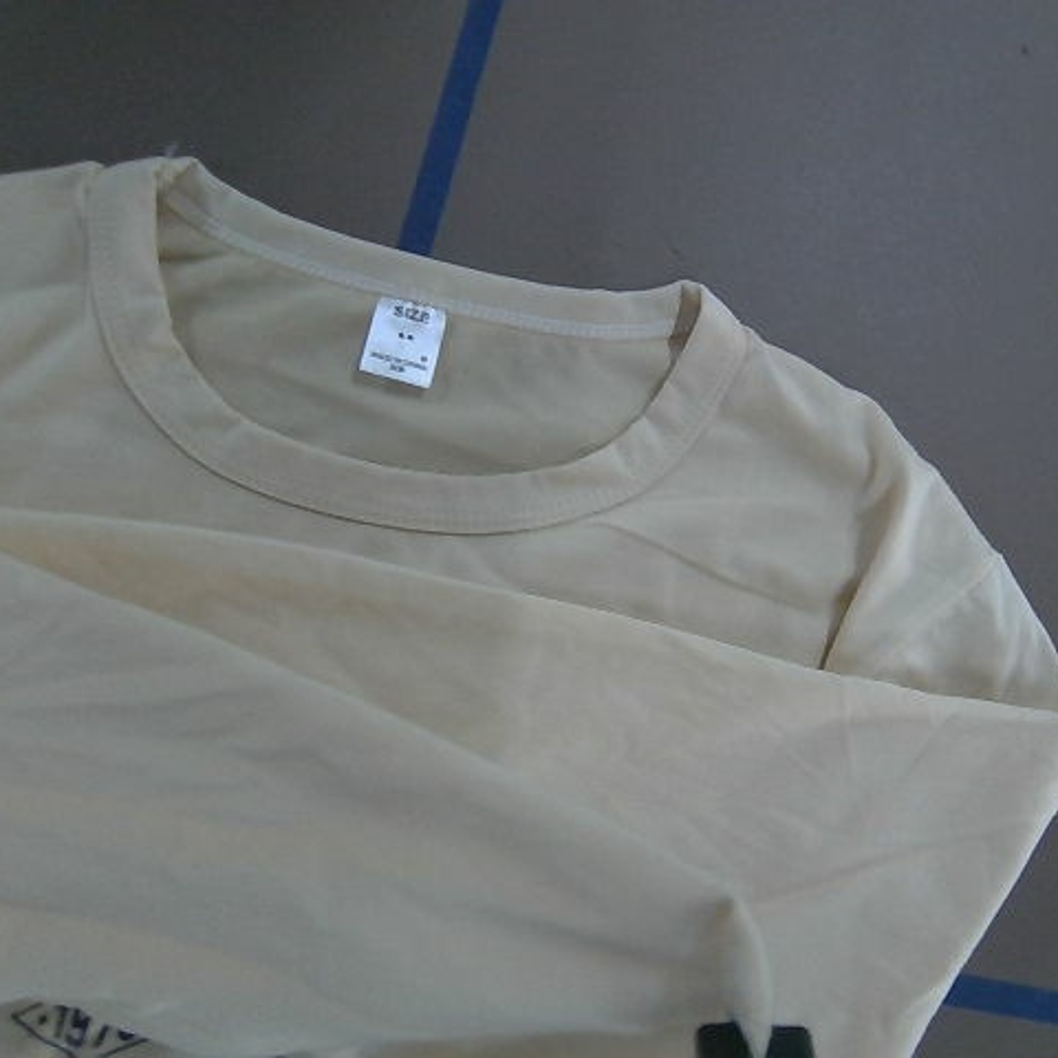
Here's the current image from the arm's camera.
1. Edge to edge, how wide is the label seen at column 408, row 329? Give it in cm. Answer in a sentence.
Width-wise, the label seen at column 408, row 329 comes in at 2.2 cm.
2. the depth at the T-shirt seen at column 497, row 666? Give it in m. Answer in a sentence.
The camera sees the T-shirt seen at column 497, row 666 at a depth of 0.299 m.
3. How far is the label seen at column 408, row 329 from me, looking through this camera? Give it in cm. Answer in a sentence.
Along the camera's viewing axis, the label seen at column 408, row 329 is 30.7 cm out.
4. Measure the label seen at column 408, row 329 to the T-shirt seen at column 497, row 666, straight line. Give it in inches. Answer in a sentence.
The label seen at column 408, row 329 and the T-shirt seen at column 497, row 666 sit about 4.1 in from each other.
